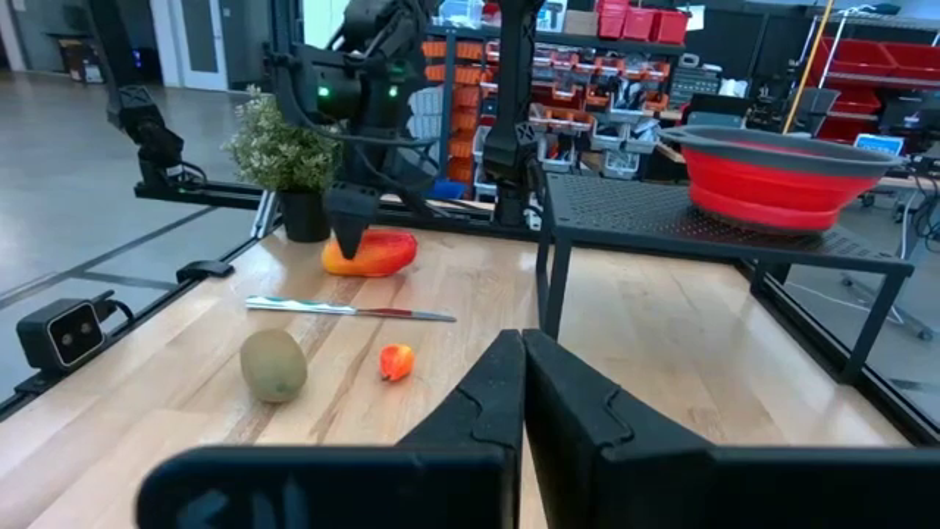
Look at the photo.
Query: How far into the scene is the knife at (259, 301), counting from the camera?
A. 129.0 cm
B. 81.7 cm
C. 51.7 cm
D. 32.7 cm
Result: C
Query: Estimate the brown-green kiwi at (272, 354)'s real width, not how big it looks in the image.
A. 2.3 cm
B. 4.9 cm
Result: B
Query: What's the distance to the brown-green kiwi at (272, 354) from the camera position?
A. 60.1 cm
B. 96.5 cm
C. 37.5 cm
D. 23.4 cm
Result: C
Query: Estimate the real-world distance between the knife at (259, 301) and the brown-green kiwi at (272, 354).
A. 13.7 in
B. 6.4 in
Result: B
